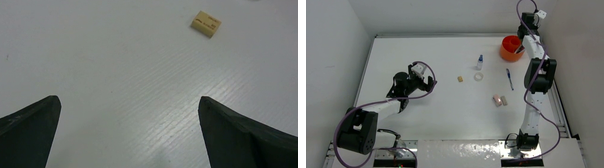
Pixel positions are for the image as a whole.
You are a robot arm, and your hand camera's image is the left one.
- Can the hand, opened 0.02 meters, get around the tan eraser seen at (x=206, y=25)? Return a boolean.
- false
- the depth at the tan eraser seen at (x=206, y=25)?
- about 29.8 centimeters
